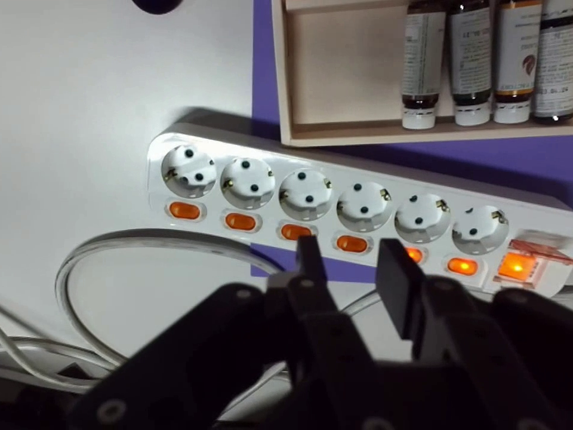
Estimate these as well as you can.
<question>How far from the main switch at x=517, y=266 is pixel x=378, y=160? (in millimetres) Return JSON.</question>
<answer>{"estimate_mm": 128}</answer>
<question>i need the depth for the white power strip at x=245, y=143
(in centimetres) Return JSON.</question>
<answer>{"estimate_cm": 30}</answer>
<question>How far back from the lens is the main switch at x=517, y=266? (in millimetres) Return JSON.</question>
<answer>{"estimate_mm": 329}</answer>
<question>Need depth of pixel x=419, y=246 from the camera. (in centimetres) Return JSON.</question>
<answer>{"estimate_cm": 32}</answer>
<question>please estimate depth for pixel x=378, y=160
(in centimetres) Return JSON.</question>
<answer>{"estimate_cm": 33}</answer>
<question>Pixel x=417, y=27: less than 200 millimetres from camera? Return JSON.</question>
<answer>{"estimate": false}</answer>
